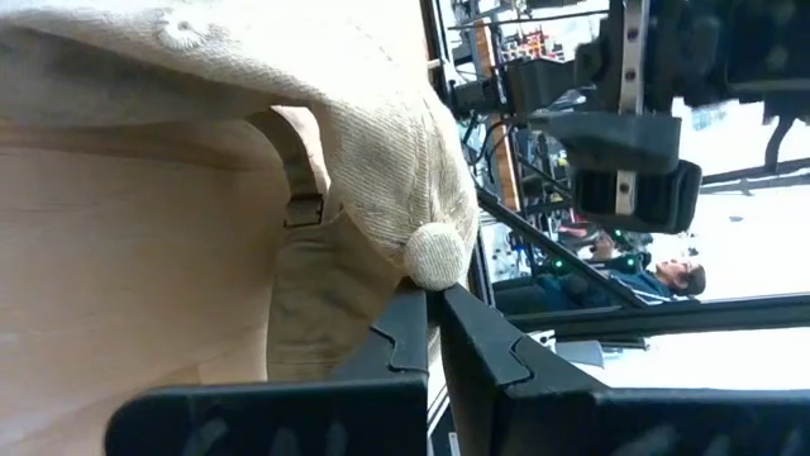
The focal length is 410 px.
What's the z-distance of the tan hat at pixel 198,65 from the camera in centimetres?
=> roughly 9.4 cm
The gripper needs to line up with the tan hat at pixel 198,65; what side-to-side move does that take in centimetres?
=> left 5.9 cm
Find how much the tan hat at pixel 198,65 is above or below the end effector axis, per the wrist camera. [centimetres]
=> up 5.9 cm
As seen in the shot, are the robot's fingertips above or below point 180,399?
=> above
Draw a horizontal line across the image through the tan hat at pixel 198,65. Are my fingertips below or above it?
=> below
